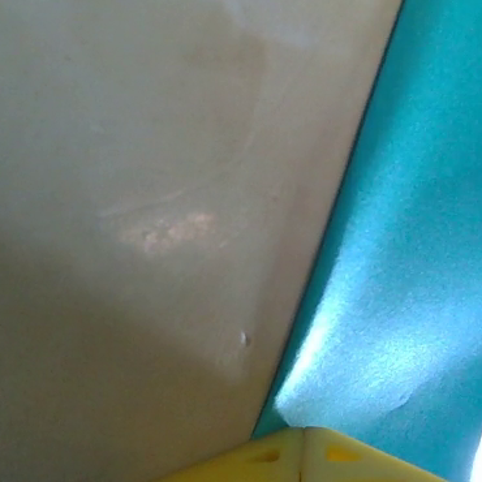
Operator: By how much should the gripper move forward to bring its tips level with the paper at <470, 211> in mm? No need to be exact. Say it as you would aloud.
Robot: twenty-two millimetres
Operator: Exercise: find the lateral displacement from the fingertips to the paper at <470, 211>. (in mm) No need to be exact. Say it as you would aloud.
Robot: thirty-three millimetres right
